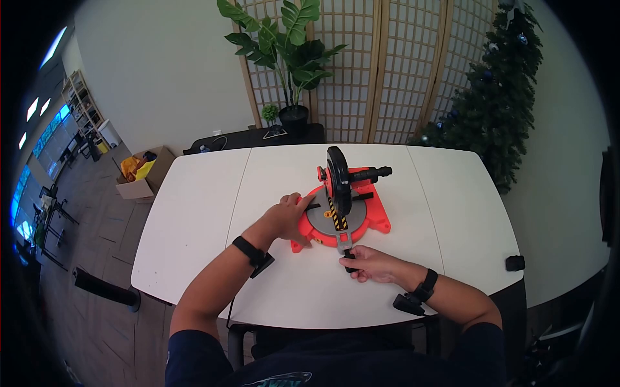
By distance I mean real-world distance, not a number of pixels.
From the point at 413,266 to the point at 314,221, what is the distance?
0.844ft

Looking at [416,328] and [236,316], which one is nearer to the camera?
[236,316]

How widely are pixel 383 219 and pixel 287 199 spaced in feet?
0.809

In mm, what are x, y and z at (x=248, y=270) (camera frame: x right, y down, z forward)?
(-127, 141, 347)

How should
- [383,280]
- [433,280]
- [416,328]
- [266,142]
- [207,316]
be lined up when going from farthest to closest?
[266,142] > [416,328] > [383,280] > [433,280] > [207,316]

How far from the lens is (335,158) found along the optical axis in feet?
1.161

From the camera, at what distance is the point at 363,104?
3.806 ft

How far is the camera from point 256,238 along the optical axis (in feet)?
1.177

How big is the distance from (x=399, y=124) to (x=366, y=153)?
773mm

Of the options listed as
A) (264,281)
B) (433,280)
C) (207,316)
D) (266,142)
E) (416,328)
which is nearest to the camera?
(207,316)

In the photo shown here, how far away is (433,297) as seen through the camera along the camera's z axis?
293 millimetres

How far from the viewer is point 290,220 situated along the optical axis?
0.424m

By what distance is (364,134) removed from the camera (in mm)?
1341

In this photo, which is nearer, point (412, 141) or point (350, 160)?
point (350, 160)

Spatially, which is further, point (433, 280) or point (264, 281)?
point (264, 281)

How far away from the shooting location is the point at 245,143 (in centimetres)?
116.9

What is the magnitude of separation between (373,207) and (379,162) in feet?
0.799

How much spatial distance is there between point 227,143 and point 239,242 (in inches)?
41.22

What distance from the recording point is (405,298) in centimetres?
33.4

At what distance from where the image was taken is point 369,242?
0.499m

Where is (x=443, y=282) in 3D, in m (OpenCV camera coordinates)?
(0.249, 0.166, 0.298)

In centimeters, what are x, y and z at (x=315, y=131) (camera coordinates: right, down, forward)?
(1.1, -43.5, 126.9)

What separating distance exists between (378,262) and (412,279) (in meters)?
0.080
